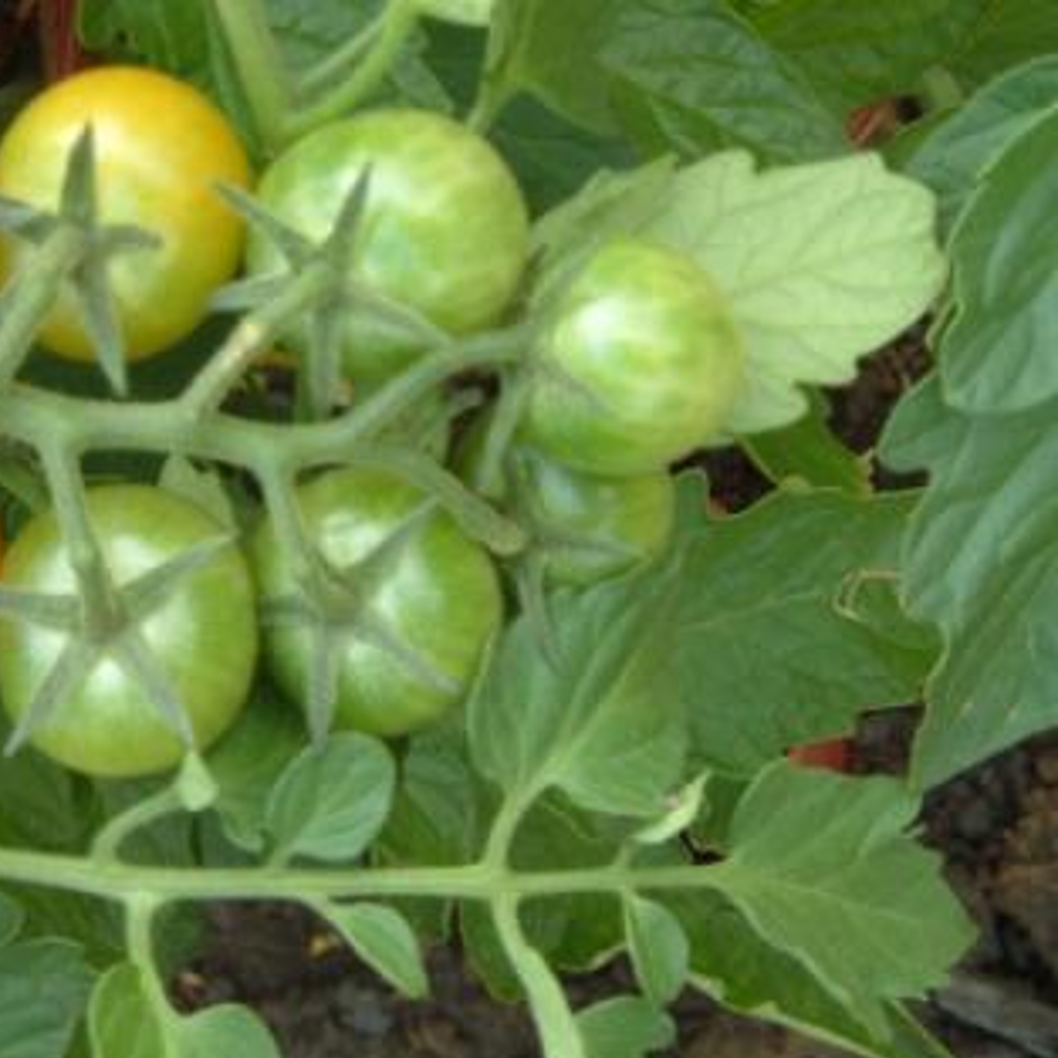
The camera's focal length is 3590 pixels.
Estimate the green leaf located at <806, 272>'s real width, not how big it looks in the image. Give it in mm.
33 mm.
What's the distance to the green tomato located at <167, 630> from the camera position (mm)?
368 mm.
